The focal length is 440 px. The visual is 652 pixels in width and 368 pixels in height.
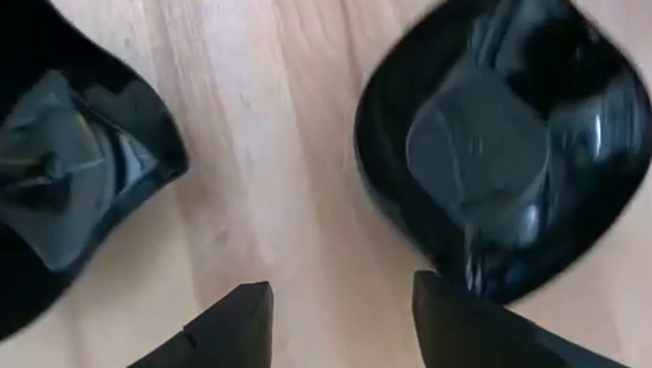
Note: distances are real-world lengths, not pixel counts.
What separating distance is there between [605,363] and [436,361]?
3.5cm

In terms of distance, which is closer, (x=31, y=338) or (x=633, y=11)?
(x=31, y=338)

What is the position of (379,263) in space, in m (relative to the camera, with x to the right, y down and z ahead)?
(0.018, 0.028, 0.153)

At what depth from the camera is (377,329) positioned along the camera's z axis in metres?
0.150

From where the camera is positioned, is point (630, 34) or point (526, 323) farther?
point (630, 34)

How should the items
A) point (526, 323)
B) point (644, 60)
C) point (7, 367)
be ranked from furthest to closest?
point (644, 60) > point (7, 367) > point (526, 323)

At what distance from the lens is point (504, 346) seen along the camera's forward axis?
0.222 ft

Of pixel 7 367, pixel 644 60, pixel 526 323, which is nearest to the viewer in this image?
pixel 526 323

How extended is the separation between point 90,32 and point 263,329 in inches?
5.23

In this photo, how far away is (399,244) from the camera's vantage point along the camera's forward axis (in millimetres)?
154

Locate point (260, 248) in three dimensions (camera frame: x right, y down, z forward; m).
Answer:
(-0.023, 0.023, 0.151)

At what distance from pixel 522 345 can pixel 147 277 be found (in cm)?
12.2

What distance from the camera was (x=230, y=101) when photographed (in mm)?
158

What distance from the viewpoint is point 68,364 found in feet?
0.467

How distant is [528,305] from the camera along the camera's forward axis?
15.3cm

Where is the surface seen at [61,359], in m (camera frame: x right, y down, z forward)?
(-0.091, 0.060, 0.142)

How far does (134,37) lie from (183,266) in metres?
0.085

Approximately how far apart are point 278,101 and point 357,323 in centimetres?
8.3

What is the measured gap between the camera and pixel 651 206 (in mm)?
161

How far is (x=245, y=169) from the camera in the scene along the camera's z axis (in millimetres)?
155

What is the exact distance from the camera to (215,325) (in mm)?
75
